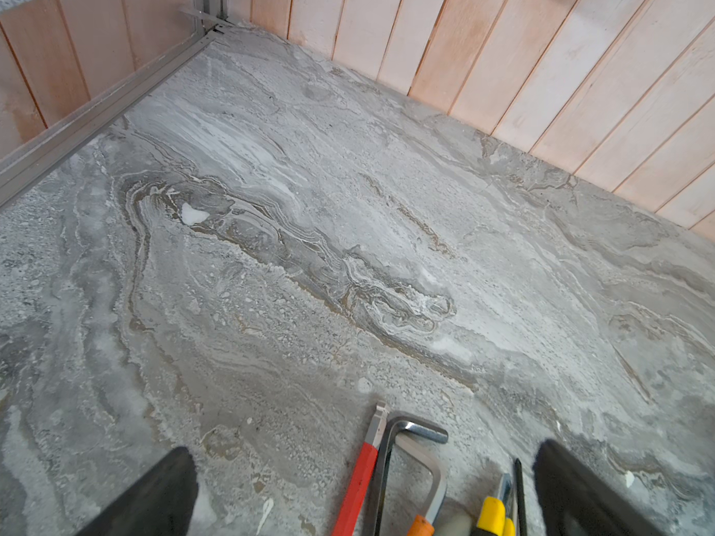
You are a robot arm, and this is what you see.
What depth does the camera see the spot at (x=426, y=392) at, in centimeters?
25.5 centimeters

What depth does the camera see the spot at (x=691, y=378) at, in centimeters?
34.2 centimeters

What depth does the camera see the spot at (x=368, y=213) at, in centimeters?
33.7 centimeters

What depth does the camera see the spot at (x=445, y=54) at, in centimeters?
46.3 centimeters

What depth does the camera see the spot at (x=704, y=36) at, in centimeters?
38.7 centimeters

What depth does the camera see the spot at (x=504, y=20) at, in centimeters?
42.2 centimeters

